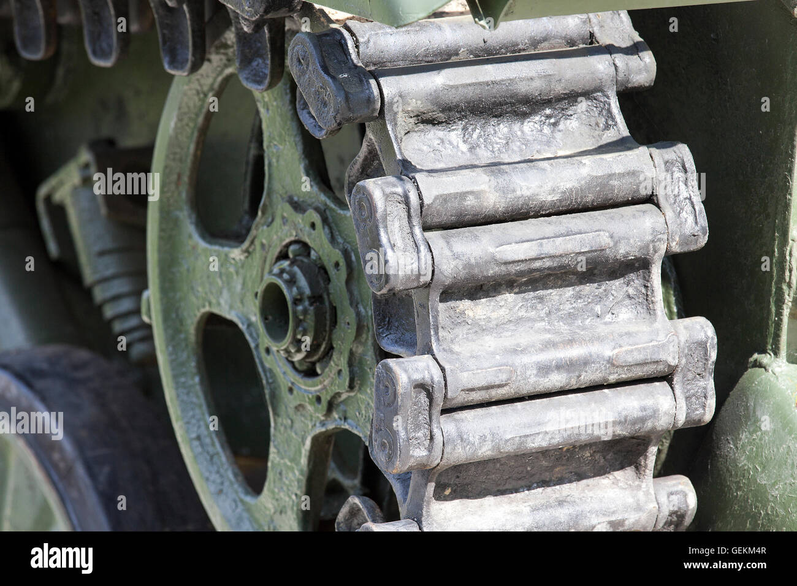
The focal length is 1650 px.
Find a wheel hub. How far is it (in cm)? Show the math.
Pixel: (297, 309)
Endpoints: (292, 243), (303, 371)
Size in the image = sqrt((303 - 292)^2 + (371 - 243)^2) = 128 px
Actual size ≈ 9.4 cm
Depth = focal length * actual size / size in the image = 1650 * 9.4 / 128 = 121.2 cm
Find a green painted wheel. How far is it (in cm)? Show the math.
Pixel: (255, 302)
Endpoints: (219, 39), (287, 525)
Size in the image = sqrt((287 - 219)^2 + (525 - 39)^2) = 491 px
Actual size ≈ 40.0 cm
Depth = focal length * actual size / size in the image = 1650 * 40.0 / 491 = 134.4 cm
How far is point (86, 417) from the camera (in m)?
1.568
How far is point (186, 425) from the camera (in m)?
1.411
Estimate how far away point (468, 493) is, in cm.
107.4
